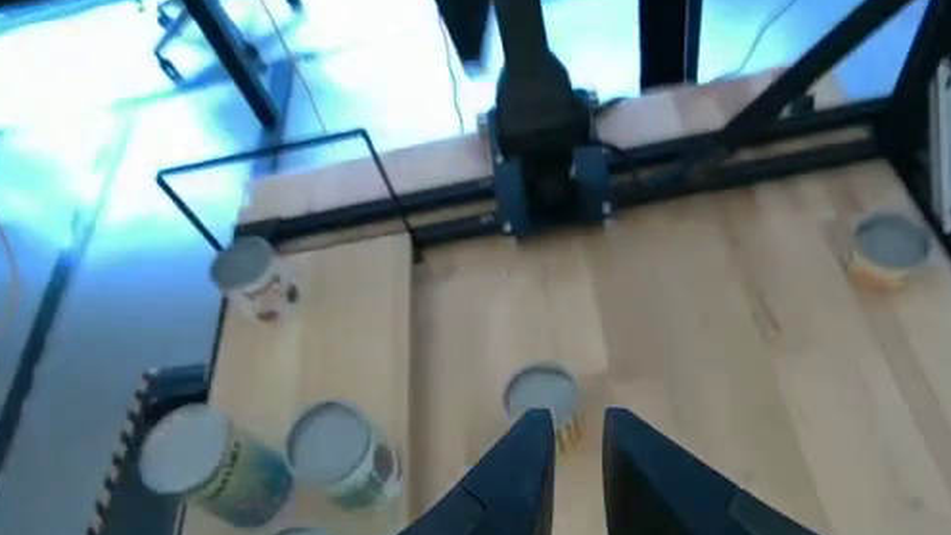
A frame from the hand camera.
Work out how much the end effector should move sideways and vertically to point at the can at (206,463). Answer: Left by 232mm; down by 186mm
